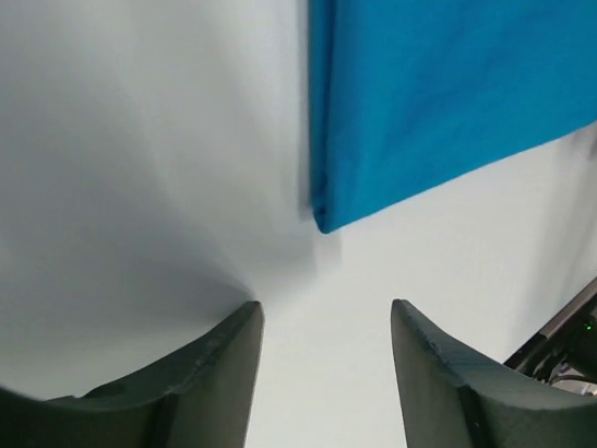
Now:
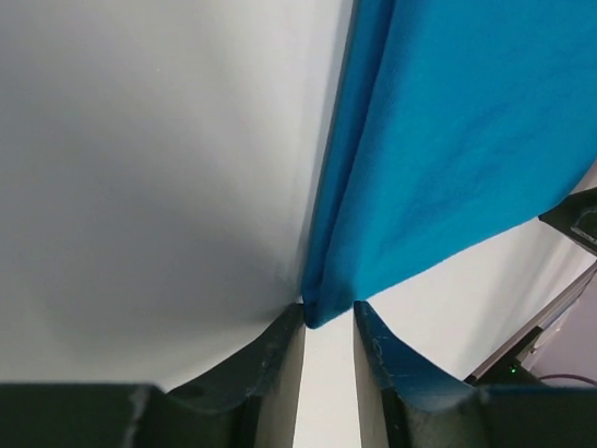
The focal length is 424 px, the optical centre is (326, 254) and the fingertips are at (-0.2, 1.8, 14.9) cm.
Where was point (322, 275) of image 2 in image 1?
[326, 175]
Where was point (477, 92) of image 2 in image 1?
out of view
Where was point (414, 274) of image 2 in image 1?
[434, 185]
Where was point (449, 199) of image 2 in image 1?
[455, 89]
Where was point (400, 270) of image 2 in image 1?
[416, 174]
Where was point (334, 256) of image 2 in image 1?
[333, 145]
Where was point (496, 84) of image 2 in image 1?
out of view
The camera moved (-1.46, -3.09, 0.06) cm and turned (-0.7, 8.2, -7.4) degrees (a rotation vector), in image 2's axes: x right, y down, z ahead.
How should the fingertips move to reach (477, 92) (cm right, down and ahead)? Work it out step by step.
Match in image 1: out of view, so can't triangulate
Estimated depth ≈ 13.2 cm
Right of the camera = (x − centre x) × depth ÷ focal length = (477 − 326) × 13.2 ÷ 424 = 4.7 cm
Down from the camera = (y − centre y) × depth ÷ focal length = (92 − 254) × 13.2 ÷ 424 = -5.0 cm
Offset = (right, down, depth) − fingertips = (4.7, -5.0, 13.2) − (-0.2, 1.8, 14.9) = (4.9, -6.8, -1.7) cm
Would the fingertips close on that exact spot? no
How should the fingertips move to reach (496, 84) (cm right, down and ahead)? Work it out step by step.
Match in image 1: out of view, so can't triangulate
Estimated depth ≈ 13.8 cm
Right of the camera = (x − centre x) × depth ÷ focal length = (496 − 326) × 13.8 ÷ 424 = 5.5 cm
Down from the camera = (y − centre y) × depth ÷ focal length = (84 − 254) × 13.8 ÷ 424 = -5.5 cm
Offset = (right, down, depth) − fingertips = (5.5, -5.5, 13.8) − (-0.2, 1.8, 14.9) = (5.7, -7.3, -1.1) cm
Would the fingertips close on that exact spot? no
